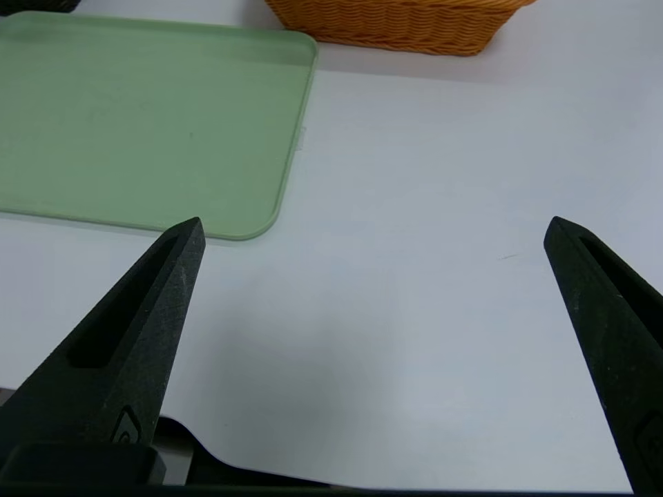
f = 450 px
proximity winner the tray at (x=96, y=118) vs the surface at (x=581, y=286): surface at (x=581, y=286)
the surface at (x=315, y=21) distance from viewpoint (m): 0.477
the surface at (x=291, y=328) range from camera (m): 0.346
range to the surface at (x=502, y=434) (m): 0.305
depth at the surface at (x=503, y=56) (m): 0.488
